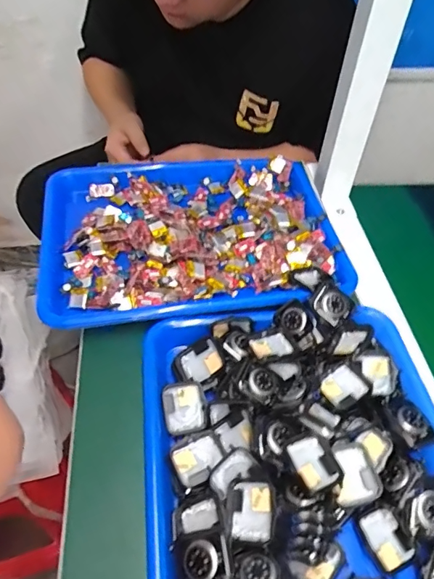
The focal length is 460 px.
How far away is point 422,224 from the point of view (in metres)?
0.74

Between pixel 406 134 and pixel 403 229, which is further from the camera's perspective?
pixel 406 134

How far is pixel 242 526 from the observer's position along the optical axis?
0.33 meters

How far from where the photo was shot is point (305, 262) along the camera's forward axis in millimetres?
508

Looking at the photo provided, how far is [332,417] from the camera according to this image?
376 mm

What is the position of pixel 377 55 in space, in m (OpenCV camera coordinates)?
(0.169, -0.246, 0.482)

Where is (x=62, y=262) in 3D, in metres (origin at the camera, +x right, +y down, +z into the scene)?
(-0.173, -0.030, 0.511)

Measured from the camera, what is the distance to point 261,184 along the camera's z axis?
23.82 inches

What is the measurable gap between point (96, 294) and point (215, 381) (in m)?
0.16

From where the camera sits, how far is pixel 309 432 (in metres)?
0.36

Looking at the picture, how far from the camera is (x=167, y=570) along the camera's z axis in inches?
12.48

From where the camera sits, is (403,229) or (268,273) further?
(403,229)

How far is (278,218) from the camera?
0.56m

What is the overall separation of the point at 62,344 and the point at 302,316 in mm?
980

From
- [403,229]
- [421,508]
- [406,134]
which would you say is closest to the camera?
[421,508]

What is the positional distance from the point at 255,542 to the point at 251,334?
0.17 m

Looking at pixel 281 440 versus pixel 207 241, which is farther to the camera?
pixel 207 241

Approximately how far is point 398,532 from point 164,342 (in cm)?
24.7

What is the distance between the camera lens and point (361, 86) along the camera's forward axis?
0.51m

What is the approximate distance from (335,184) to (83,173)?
32.5 cm

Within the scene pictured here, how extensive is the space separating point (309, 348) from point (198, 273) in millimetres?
144

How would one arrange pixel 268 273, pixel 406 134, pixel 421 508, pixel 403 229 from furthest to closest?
1. pixel 406 134
2. pixel 403 229
3. pixel 268 273
4. pixel 421 508

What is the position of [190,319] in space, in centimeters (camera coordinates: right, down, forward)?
(-2.6, 3.0, 45.0)
